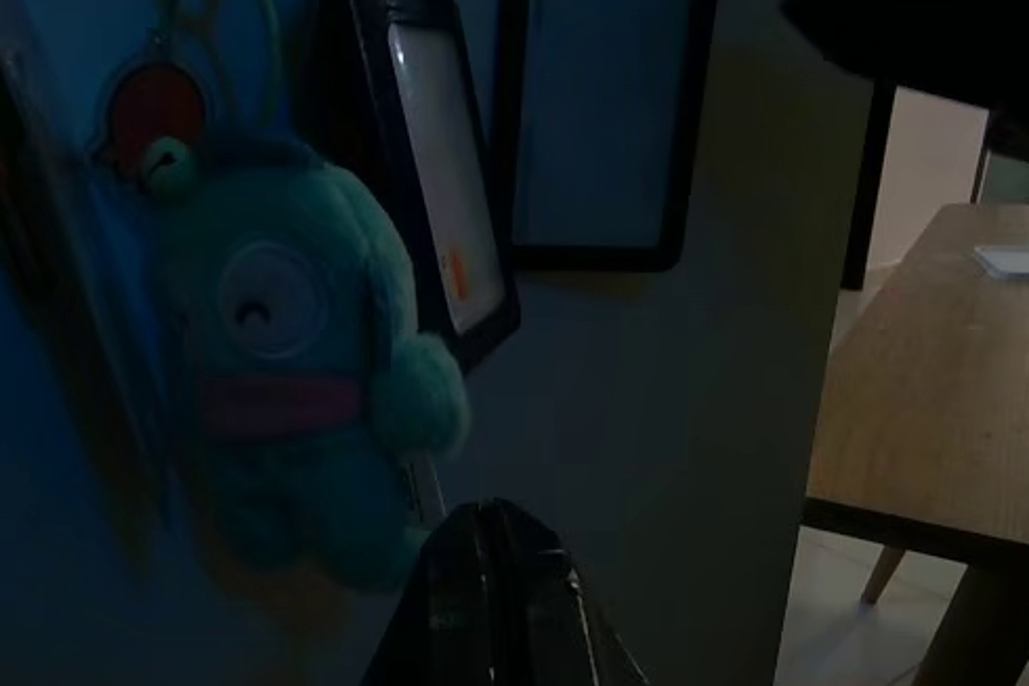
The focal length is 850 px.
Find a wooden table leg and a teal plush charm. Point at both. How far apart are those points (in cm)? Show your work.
Wooden table leg: at (996, 619), depth ~ 48.0 cm
Teal plush charm: at (309, 387), depth ~ 17.7 cm
Offset across the image ~ 37.1 cm
Depth offset = 48.0 - 17.7 = 30.3 cm
Distance = sqrt(offset across the image**2 + depth offset**2) = sqrt(37.1**2 + 30.3**2) = 47.9 cm
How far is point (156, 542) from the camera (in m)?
0.218
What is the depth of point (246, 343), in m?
0.176
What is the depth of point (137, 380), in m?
0.203
